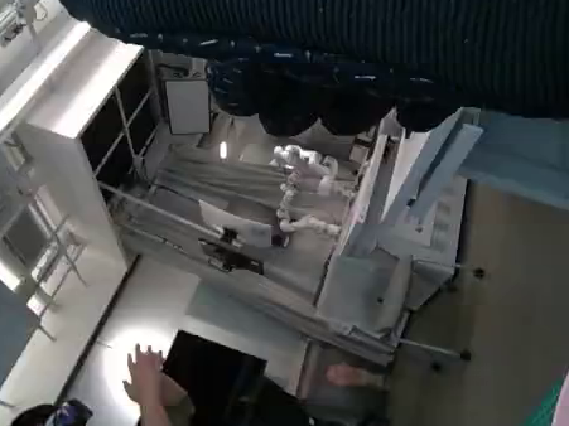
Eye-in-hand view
Query: How far from the camera would you say pixel (169, 9) is (centimeters)? Leave out the unit.
Result: 8.8
Query: Please tell me the depth of pixel (249, 46) as seen from the camera. Answer in centimeters. Leave out the unit.
Result: 8.7
Query: Determine the distance from pixel (179, 1) to pixel (249, 46). Answer in centimeters. Leave out the unit.
Result: 1.4
Query: What's the distance from my viewpoint to pixel (496, 66) (centimeters)? Leave out the unit.
Result: 7.2
